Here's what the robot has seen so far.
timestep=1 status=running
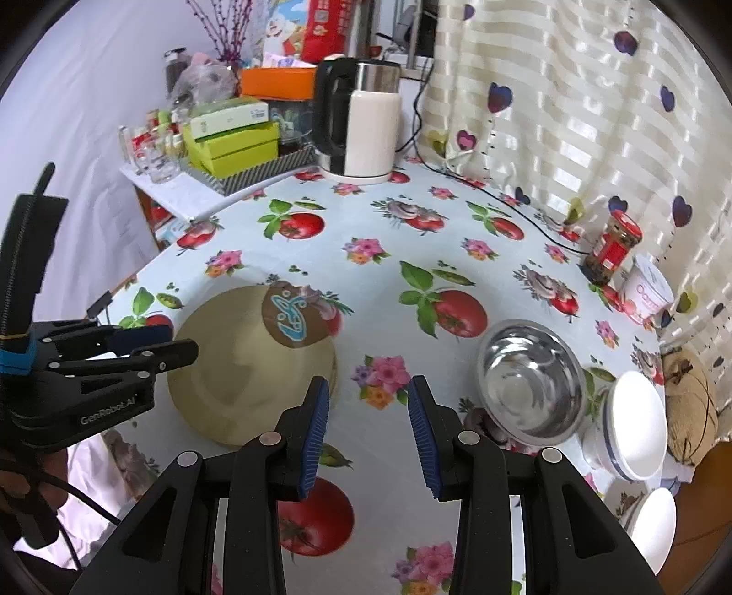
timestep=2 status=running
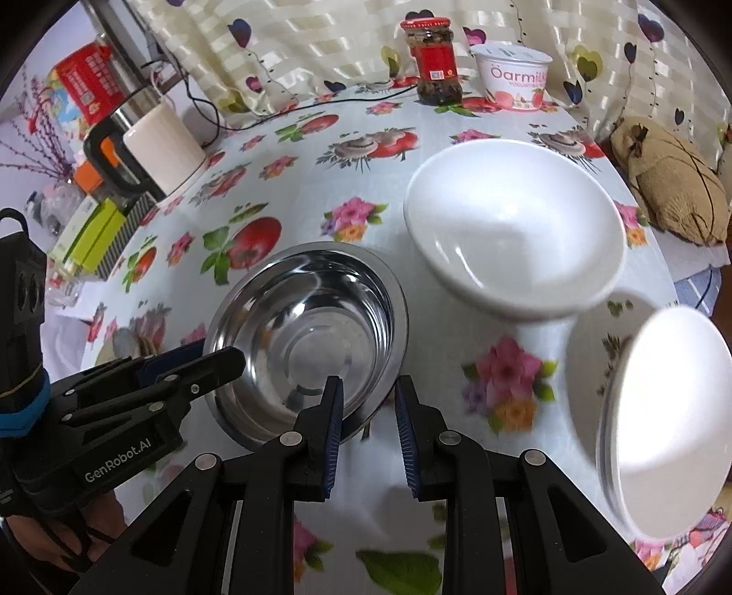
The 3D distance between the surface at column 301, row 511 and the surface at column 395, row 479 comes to 2.5 inches.
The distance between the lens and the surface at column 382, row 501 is 5.1 inches.
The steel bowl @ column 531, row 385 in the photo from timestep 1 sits 9.7 inches from the camera.
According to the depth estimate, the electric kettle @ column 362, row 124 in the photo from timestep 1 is 15.3 inches from the camera.
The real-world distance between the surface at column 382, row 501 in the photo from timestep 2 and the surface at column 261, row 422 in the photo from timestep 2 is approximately 3.2 inches.
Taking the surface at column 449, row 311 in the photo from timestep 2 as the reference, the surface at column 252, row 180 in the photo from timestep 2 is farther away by 6.1 inches.
